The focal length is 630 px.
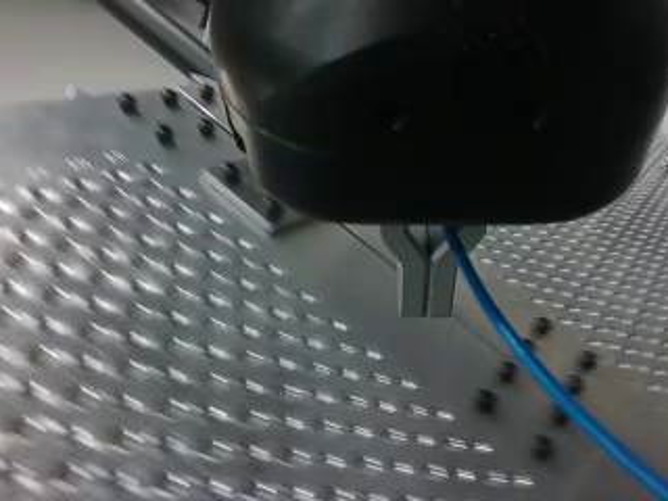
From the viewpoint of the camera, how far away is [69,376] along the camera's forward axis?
21.5 centimetres

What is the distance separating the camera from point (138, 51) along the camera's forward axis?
503 millimetres

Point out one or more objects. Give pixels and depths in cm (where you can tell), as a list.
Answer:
- table [86,366]: 22.1 cm
- cable [543,380]

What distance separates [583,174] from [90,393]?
18.1 centimetres

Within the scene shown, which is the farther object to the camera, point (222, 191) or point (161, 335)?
point (222, 191)

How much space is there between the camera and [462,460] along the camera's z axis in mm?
252

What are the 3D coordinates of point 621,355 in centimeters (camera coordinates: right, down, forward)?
(17.0, 6.3, 36.5)

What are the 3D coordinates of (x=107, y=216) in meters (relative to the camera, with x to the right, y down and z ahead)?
(-0.097, -0.015, 0.283)

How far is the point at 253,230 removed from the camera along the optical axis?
1.040 feet

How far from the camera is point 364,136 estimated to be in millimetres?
81

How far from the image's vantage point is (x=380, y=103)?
0.077 m

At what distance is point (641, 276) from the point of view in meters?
0.470

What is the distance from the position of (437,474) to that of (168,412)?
0.104m

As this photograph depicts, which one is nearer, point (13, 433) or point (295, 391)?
point (13, 433)

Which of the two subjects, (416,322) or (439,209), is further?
(416,322)

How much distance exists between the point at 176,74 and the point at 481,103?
0.481 metres

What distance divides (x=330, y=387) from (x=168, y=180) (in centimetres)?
13.7

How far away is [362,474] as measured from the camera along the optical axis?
228 millimetres
